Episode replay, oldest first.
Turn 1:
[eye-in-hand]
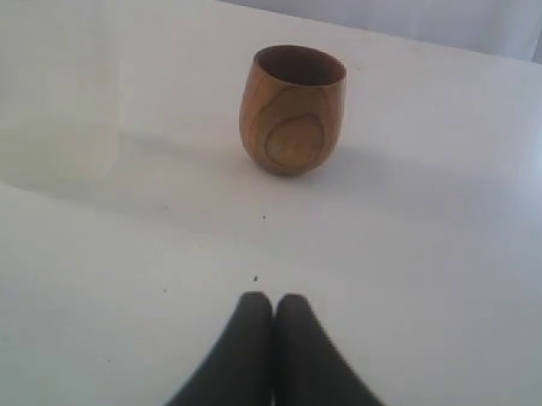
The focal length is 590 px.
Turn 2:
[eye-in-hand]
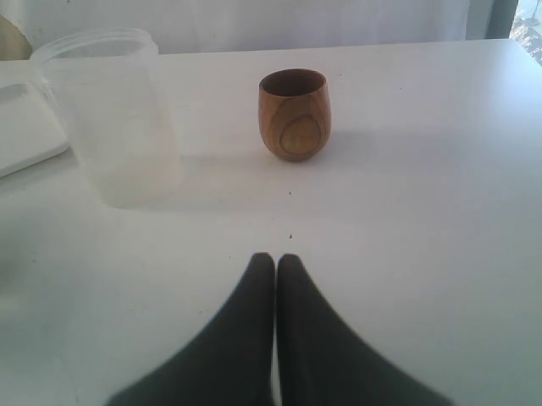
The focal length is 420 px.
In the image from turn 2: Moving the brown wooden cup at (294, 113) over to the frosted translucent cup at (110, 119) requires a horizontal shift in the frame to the left.
